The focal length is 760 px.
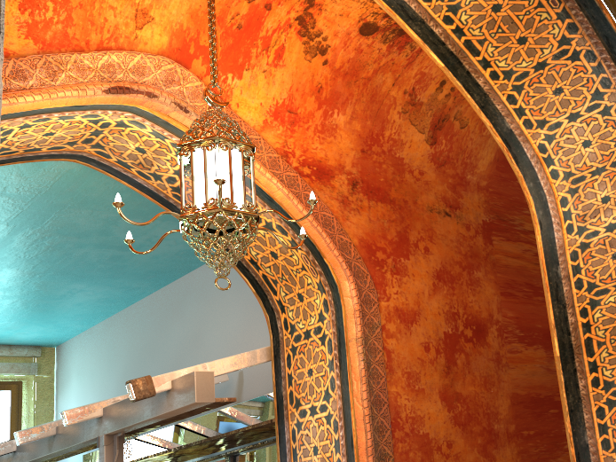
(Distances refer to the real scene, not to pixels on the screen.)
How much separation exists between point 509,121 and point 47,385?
10.0 m

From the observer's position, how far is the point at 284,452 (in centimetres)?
695

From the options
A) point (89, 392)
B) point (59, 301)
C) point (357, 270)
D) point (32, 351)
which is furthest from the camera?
point (32, 351)

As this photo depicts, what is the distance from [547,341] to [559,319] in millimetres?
3566

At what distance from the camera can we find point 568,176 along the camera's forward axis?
479 centimetres

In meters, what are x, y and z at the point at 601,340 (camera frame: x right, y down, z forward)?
(1.81, 0.68, 4.43)

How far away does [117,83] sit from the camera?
5849 millimetres

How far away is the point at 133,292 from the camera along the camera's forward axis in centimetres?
1072

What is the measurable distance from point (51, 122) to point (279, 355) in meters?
2.71

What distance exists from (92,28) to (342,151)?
223cm

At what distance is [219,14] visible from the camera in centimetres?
616

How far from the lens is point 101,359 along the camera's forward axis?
11.8m

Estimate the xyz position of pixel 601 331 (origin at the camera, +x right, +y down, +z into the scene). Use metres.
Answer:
(1.81, 0.62, 4.45)

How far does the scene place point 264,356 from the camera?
7418 mm

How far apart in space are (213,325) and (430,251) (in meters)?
3.18

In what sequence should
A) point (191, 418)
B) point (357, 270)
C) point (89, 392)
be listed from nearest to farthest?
1. point (357, 270)
2. point (191, 418)
3. point (89, 392)

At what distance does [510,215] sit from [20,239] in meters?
5.07

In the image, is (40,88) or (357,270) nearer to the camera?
(40,88)

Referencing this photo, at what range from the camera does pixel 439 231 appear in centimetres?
757

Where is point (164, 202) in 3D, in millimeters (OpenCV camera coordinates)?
(-1194, -232, 7147)

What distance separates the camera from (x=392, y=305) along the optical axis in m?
6.87

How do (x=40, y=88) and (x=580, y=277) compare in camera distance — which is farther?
(x=40, y=88)

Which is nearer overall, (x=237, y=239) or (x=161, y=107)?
(x=237, y=239)
